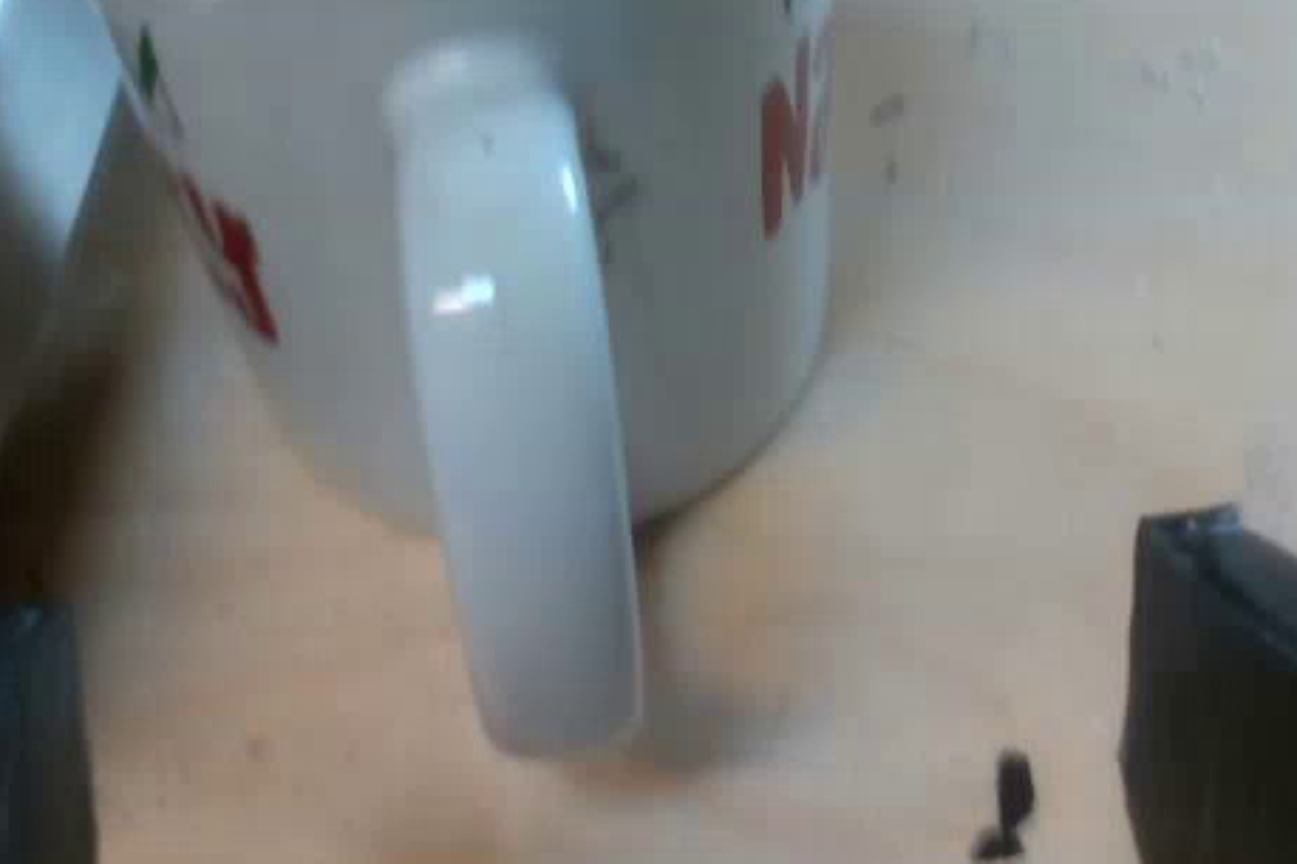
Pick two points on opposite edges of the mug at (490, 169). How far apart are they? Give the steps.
Physical size ≈ 7.5 cm
Opposite edges: (168, 169), (828, 169)
Size in the image = 828 − 168 = 660 px
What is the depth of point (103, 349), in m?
0.25
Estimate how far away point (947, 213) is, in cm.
24.9
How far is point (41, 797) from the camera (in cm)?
10.2
